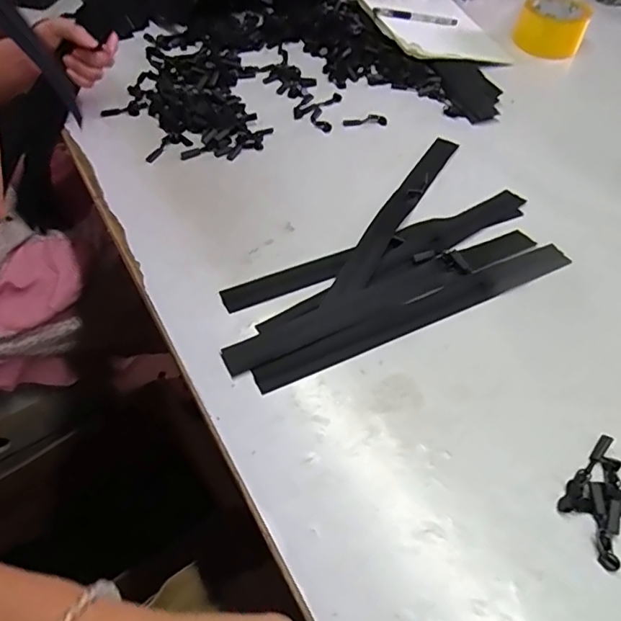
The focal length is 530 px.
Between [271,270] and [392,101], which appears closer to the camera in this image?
[271,270]

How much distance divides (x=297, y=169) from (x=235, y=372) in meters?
0.292

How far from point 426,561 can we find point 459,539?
0.101 ft

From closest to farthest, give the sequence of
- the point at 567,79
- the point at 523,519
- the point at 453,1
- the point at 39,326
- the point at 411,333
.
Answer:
the point at 523,519 < the point at 411,333 < the point at 39,326 < the point at 567,79 < the point at 453,1

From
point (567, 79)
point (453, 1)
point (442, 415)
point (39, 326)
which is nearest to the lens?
point (442, 415)

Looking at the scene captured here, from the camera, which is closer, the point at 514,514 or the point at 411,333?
the point at 514,514

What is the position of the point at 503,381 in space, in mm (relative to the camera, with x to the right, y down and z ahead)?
(173, 63, 471)

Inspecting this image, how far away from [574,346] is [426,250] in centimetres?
16.9

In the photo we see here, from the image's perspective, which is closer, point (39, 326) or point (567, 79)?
point (39, 326)

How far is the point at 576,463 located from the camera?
0.418 metres

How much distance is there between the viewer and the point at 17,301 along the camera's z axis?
0.674 m

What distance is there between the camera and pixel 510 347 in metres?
0.492

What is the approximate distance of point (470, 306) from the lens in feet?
1.701

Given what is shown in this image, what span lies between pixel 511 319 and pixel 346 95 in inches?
16.24

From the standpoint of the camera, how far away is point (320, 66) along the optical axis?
782 mm

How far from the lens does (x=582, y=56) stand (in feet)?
2.823

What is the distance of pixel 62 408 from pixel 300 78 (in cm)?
60.2

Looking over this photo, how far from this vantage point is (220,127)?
661 mm

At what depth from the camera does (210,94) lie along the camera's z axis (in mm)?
716

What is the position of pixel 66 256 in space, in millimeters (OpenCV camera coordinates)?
(-324, -71, 702)

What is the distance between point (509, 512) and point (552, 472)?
0.166 ft

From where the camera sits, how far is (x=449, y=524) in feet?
1.284

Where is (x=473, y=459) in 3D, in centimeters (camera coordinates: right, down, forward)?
(13.1, 11.9, 42.2)
